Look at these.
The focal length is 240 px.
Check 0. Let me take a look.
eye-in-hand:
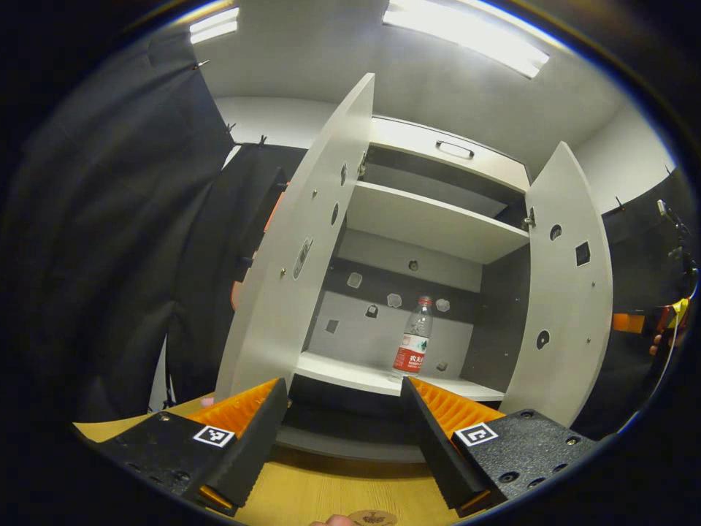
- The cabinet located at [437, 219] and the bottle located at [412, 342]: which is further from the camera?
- The cabinet
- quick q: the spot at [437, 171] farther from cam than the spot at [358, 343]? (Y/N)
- N
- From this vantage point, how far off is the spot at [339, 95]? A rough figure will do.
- 1367mm
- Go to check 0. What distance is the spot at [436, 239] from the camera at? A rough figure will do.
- 675mm
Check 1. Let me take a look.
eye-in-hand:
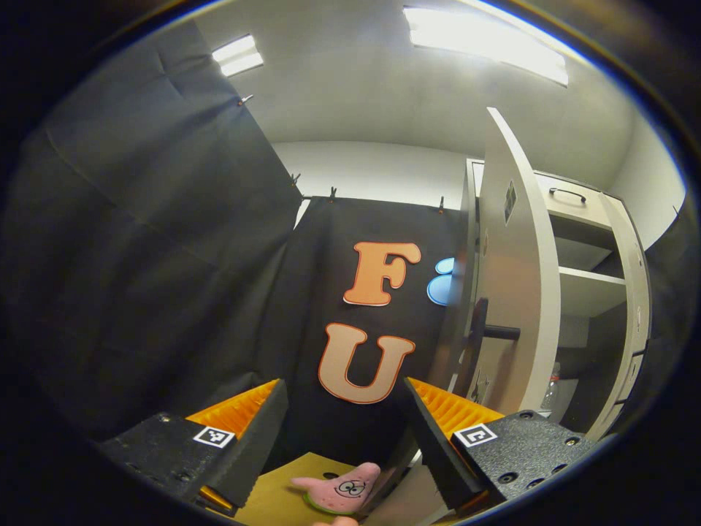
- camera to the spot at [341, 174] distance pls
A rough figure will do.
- 1462mm
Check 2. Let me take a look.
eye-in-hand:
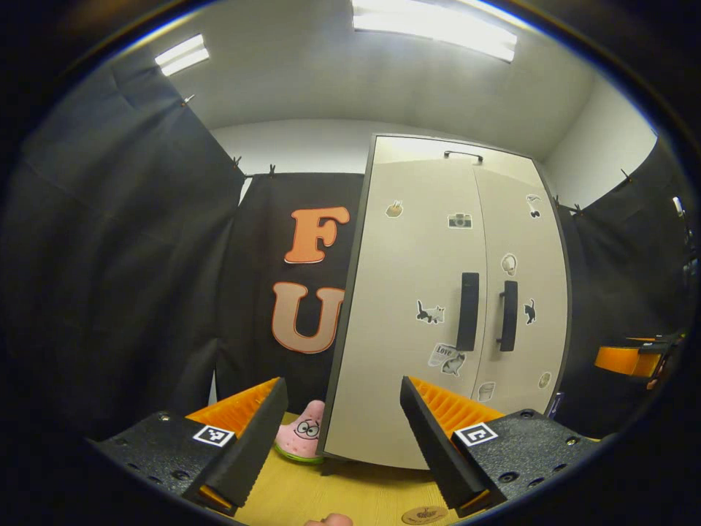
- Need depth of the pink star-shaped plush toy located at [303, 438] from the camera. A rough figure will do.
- 465mm
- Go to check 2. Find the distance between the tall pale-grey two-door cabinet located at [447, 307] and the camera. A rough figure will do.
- 363mm
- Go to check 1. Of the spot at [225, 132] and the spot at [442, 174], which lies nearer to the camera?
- The spot at [225, 132]
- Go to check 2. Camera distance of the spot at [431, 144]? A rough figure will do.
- 598mm
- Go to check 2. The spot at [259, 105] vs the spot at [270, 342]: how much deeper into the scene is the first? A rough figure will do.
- 505mm
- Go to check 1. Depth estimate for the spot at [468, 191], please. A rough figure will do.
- 444mm
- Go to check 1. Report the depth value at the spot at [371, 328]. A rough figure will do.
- 820mm
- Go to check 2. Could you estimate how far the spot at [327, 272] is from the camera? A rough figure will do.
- 982mm
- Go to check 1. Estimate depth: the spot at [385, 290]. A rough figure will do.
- 886mm
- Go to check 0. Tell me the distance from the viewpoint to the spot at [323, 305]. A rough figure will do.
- 713mm
